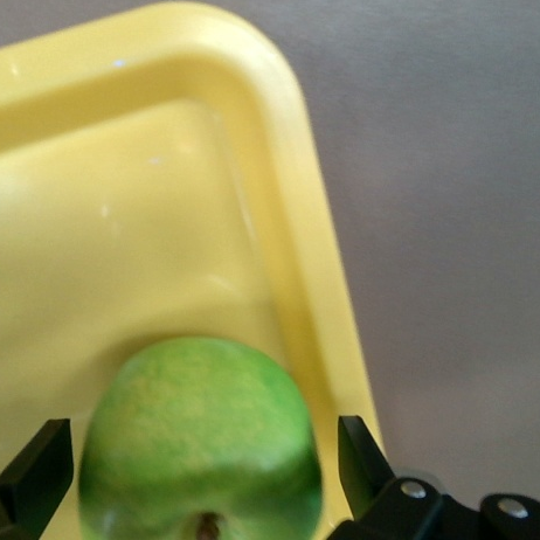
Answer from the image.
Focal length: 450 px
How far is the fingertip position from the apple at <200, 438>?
4.4 centimetres.

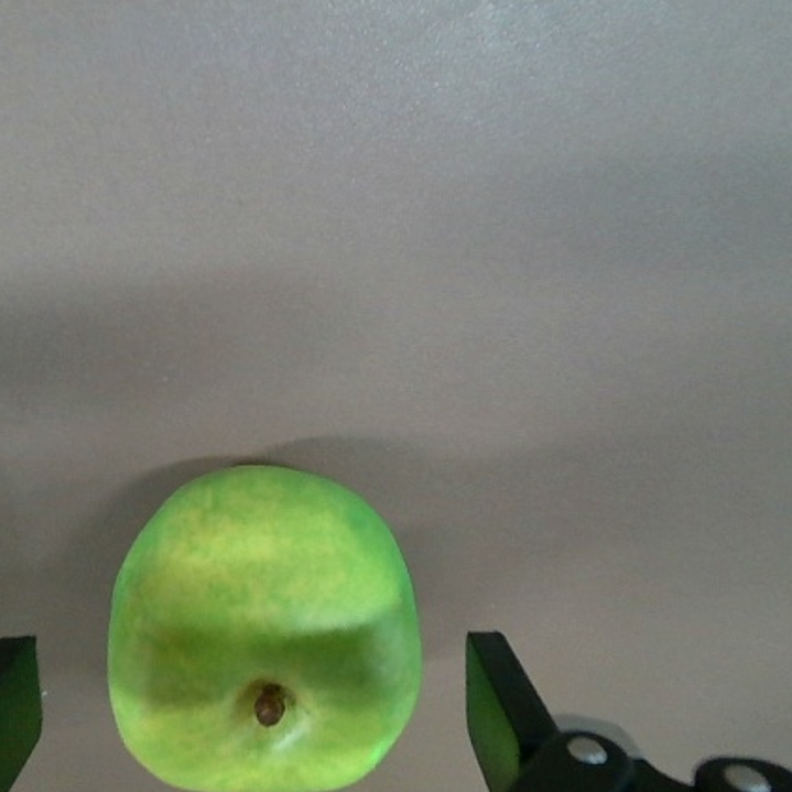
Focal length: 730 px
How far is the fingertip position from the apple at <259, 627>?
1.4 centimetres.

